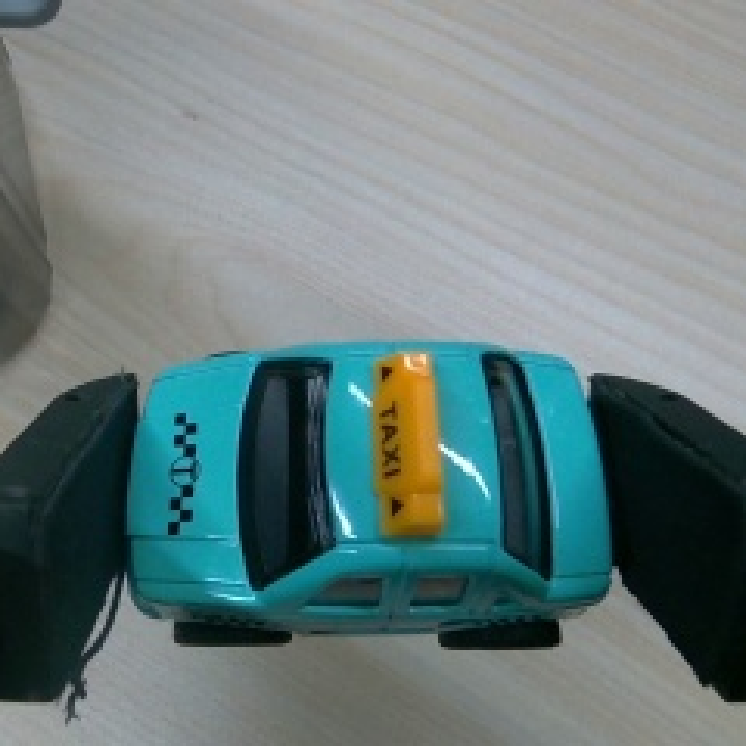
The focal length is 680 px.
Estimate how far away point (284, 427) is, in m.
0.077
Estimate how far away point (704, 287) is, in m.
0.203
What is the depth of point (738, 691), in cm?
6.6
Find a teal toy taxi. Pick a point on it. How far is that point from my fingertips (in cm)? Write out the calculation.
Where the fingertips would meet: at (356, 411), depth ≈ 11.2 cm
Teal toy taxi: at (365, 495), depth ≈ 6.9 cm
Forward = object depth - fingertip depth = 6.9 - 11.2 = -4.3 cm
Right of the fingertips ≈ -0.3 cm
Down from the fingertips ≈ 0.6 cm
Distance = √(forward² + right² + down²) = √((-4.3)² + (-0.3)² + 0.6²) = 4.4 cm
